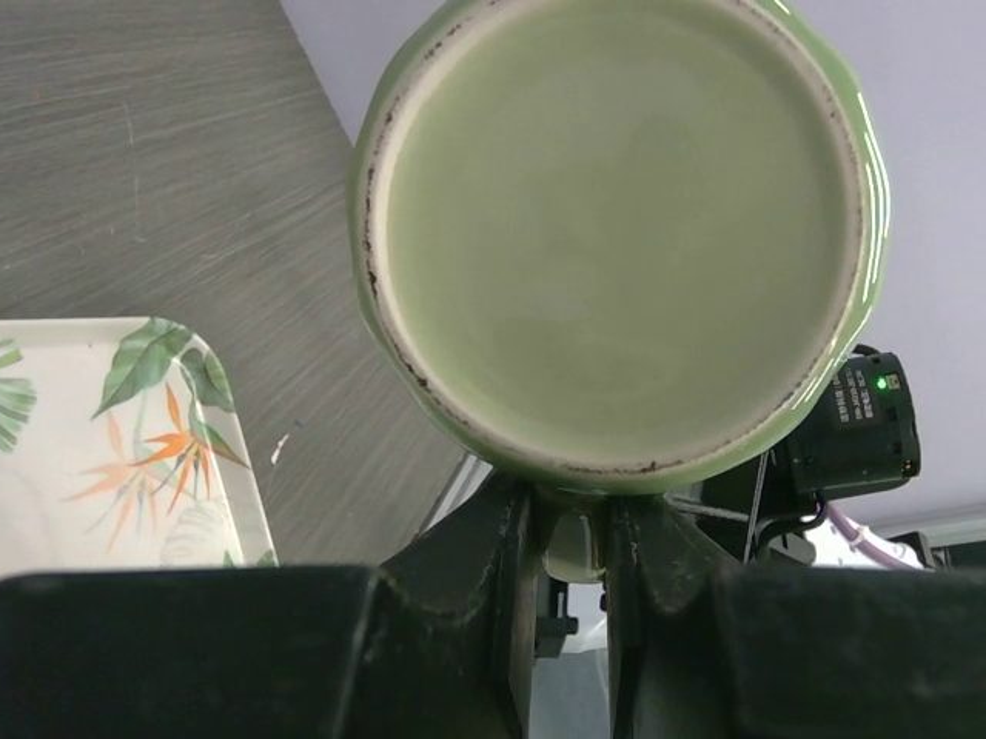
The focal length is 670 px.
Q1. If a hook dragged the leaf-print tray seen at (x=91, y=476) horizontally until it lined up with the picture's centre, would it move right or left?
A1. right

Q2. To tow the leaf-print tray seen at (x=91, y=476) toward the nearer side edge of the picture, do you pull it left?
A2. yes

